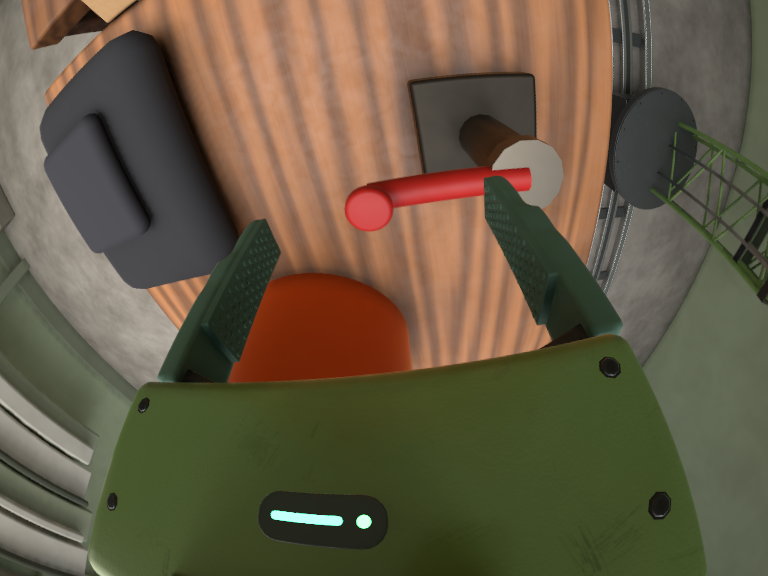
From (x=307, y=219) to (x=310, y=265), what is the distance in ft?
0.283

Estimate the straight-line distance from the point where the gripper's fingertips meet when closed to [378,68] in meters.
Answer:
0.274

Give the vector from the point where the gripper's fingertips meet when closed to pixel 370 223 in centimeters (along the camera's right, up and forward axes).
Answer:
(-0.5, 1.4, 8.3)

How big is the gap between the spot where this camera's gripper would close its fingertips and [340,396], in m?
0.107

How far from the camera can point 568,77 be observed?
0.948ft

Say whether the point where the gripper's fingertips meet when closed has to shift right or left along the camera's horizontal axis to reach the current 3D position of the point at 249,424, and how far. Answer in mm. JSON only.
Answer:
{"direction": "left", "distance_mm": 19}

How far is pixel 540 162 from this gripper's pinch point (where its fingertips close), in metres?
0.160

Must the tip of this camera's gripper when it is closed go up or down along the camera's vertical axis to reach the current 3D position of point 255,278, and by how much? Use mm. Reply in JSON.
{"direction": "down", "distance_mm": 30}

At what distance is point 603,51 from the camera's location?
253mm

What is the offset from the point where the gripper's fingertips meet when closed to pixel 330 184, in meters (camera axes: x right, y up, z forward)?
(-0.069, 0.108, 0.261)

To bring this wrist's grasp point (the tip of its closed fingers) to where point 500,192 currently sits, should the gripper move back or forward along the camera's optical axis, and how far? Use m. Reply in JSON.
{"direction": "back", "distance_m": 0.027}

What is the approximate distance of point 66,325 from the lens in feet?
5.512

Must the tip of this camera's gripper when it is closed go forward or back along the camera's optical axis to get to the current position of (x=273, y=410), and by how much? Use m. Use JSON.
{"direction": "back", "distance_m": 0.094}

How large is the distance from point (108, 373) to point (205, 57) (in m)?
3.246

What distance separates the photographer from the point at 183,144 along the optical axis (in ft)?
0.961

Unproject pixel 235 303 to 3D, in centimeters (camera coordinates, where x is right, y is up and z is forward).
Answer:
(-5.6, -0.6, 10.8)

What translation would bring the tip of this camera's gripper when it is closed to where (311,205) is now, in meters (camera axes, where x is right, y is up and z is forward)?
(-0.099, 0.084, 0.282)

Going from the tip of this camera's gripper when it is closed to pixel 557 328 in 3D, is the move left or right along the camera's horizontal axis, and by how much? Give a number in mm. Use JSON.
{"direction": "right", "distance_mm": 56}

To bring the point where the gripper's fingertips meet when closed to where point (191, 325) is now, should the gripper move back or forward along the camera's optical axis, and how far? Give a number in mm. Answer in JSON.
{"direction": "back", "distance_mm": 53}

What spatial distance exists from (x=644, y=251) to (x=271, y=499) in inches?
79.46
